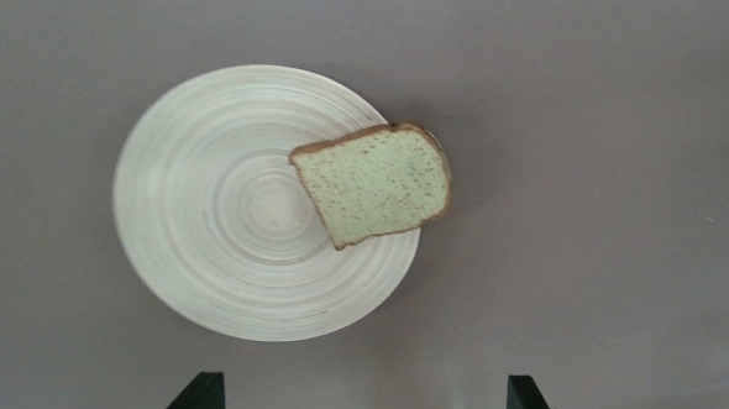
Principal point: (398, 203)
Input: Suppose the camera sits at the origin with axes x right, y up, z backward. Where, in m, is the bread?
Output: (-0.019, 0.022, -0.464)
